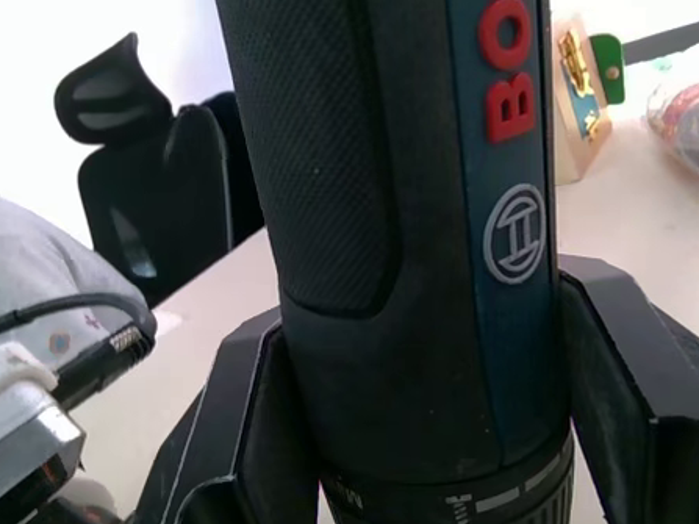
Would you say the spot at <382, 416> or the spot at <668, 125> is farther from the camera?
the spot at <668, 125>
Judging from the image, how far is the spot at <621, 409> from the spot at <582, 89>, in cm? Roughly is fine.
53 cm
What's the depth to the spot at <507, 230>, in cm? Roughly is fine.
7 cm
Please report the distance between the lens and the spot at <424, 419>. Measure in cm. Roughly is fine.
7 cm
Length of the straight line joining the spot at <382, 416> and the spot at <507, 230>, in cm? Roughly is fine.
3 cm
how far away is the spot at <582, 89> from the camera in this shot
Measure in cm. Roughly is fine.
54 cm
